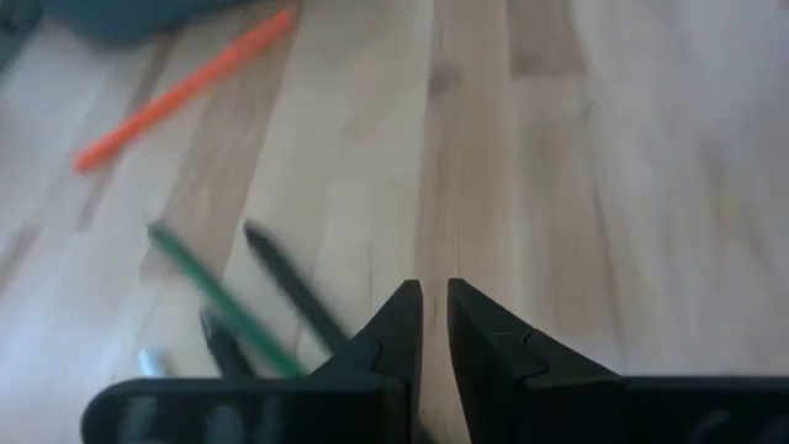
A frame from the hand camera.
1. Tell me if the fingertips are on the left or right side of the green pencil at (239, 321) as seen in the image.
Right.
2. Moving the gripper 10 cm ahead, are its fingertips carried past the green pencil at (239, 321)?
Yes.
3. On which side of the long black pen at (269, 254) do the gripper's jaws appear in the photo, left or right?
Right.
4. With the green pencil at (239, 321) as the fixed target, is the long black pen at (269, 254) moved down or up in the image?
Down.
